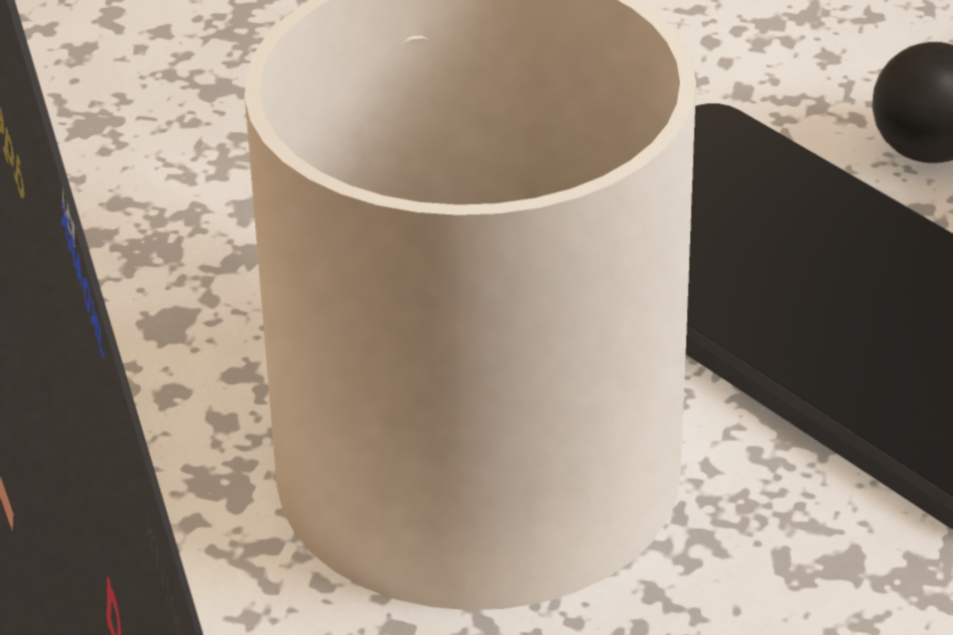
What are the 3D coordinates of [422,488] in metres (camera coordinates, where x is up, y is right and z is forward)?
(-0.034, -0.011, 0.559)

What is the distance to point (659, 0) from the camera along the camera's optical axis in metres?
0.75

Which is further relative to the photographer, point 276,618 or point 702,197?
point 702,197

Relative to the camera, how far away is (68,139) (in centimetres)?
70.9

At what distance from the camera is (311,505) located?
0.58m

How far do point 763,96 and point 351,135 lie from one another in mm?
159

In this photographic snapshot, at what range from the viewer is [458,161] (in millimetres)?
610

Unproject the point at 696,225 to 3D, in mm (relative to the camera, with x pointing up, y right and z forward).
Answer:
(21, 51, 664)

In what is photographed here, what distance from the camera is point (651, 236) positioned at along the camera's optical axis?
1.769ft

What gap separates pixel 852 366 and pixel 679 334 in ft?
0.22

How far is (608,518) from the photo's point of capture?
22.61 inches

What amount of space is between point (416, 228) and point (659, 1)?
0.25m

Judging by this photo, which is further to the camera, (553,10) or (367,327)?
(553,10)

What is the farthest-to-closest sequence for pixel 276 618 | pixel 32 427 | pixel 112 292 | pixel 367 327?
pixel 112 292
pixel 276 618
pixel 367 327
pixel 32 427

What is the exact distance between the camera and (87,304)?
442mm

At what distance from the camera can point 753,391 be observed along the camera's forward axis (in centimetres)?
62.4

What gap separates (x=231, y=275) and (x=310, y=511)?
0.10 metres
